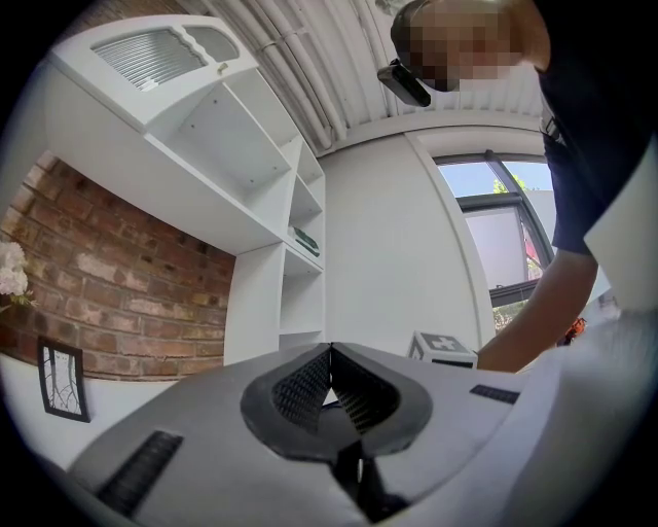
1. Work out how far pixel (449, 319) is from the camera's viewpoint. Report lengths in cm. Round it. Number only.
71
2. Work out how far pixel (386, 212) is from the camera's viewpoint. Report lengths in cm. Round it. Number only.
109
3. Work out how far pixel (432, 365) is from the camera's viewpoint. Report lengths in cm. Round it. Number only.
6
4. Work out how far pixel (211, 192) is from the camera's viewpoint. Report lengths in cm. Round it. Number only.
26
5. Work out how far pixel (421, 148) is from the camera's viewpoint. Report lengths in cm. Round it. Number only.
117
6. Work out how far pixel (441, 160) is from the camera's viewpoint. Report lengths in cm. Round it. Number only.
140
